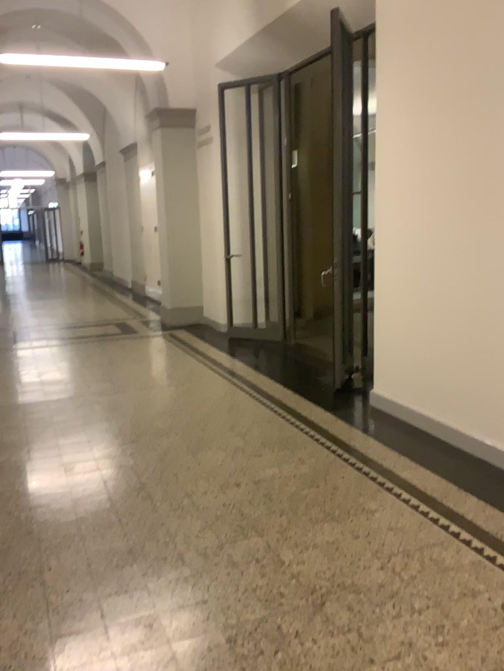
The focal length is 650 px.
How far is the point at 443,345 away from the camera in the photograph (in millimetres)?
4327

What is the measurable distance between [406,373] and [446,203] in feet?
4.30

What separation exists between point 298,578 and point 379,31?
3.81 metres

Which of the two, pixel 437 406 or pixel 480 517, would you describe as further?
pixel 437 406

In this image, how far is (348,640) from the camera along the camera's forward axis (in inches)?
93.2

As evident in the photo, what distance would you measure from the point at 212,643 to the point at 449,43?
3.57m

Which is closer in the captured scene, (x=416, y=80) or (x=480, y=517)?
(x=480, y=517)

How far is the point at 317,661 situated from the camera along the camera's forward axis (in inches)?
89.1

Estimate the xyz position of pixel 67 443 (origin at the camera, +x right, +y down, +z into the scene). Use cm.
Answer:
(-124, 73, 443)

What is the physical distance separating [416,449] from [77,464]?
2141mm

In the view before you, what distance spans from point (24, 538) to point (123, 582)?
2.25ft

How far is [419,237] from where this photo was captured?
14.8ft

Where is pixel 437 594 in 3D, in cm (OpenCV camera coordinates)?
(74, 104, 263)

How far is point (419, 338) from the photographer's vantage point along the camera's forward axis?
461 cm

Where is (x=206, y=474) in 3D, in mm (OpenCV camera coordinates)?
(-269, 823, 3884)

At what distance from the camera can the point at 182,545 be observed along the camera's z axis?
307 cm

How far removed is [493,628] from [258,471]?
5.71 feet

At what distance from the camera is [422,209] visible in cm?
443

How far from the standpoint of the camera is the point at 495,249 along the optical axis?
12.4ft

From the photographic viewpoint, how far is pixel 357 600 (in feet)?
8.55
